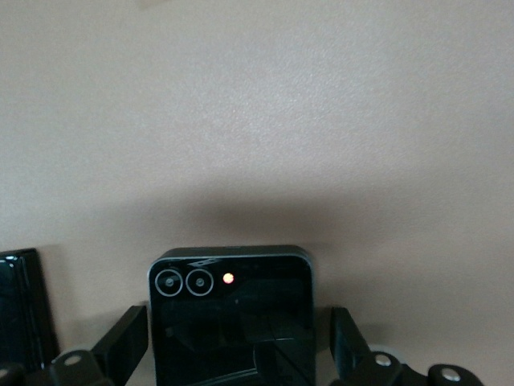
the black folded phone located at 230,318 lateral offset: 0.2 cm to the left
